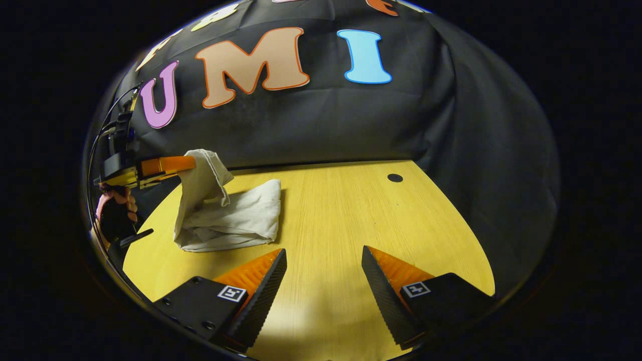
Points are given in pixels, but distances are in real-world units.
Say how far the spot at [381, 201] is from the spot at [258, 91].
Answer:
53.6 centimetres
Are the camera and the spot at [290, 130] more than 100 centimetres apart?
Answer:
nope
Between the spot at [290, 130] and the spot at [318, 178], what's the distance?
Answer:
21.2 centimetres
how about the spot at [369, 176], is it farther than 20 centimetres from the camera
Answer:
yep
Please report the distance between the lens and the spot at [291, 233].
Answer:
35.4 centimetres
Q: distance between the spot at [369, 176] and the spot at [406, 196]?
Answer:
15.2 centimetres
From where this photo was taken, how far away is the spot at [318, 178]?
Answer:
54.7 centimetres
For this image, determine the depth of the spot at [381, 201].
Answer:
42.2 centimetres
